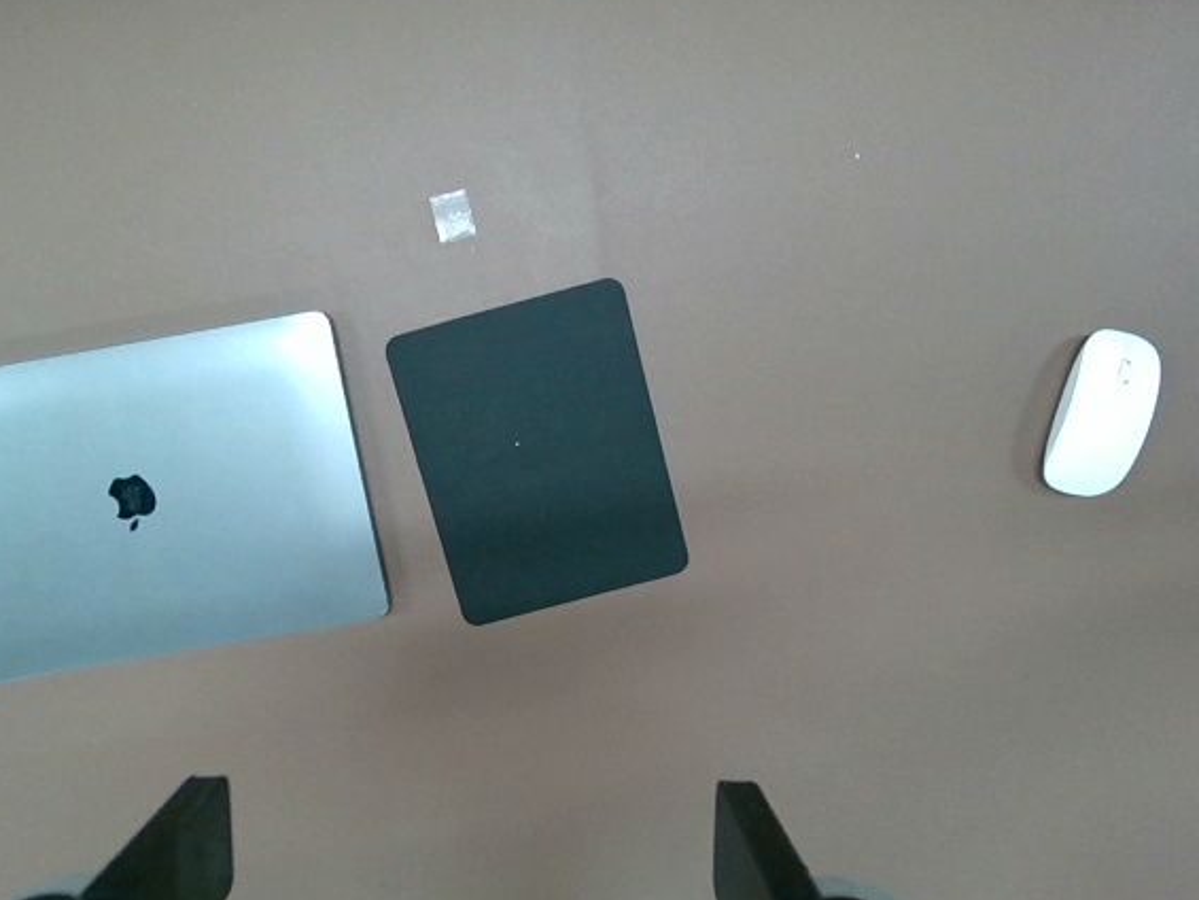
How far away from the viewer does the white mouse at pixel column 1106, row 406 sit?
roughly 21.4in
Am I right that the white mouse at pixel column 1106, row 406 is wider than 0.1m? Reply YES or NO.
NO
